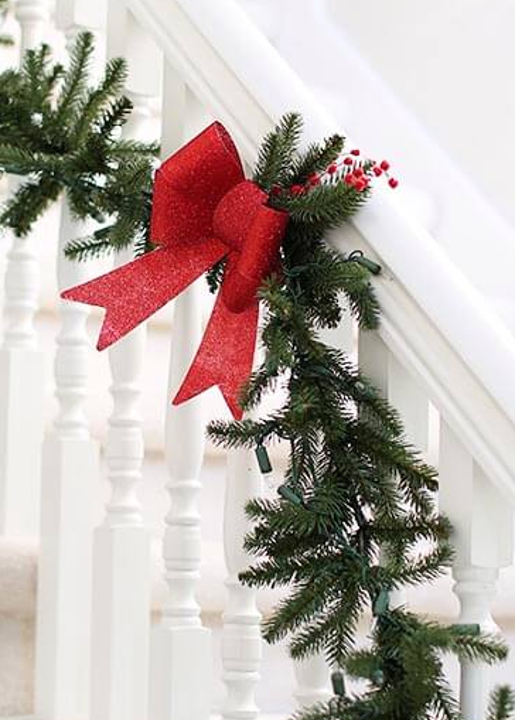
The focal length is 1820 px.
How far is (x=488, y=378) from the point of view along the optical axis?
1.44 metres

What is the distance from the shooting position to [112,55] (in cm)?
186

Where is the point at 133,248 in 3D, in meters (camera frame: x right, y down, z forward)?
(-0.12, -0.11, 1.76)

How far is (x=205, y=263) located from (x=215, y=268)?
0.06 feet

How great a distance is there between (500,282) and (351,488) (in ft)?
5.16

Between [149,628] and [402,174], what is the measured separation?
1558 mm

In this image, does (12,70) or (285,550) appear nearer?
(285,550)

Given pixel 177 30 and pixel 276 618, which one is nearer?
pixel 276 618

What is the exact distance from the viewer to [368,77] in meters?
3.33

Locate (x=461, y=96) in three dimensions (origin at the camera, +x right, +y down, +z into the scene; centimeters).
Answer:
(36, -46, 317)

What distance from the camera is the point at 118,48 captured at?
1856mm

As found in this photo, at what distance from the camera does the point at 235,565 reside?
5.40 feet

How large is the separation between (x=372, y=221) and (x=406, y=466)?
21 centimetres

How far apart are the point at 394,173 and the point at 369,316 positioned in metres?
1.81

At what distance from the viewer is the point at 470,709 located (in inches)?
58.3

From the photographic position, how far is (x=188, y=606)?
5.68 ft

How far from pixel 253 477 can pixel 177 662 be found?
208 mm

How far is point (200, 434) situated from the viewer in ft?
5.65

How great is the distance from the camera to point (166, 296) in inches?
65.1

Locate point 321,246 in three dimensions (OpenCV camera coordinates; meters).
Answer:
(0.06, -0.10, 1.57)
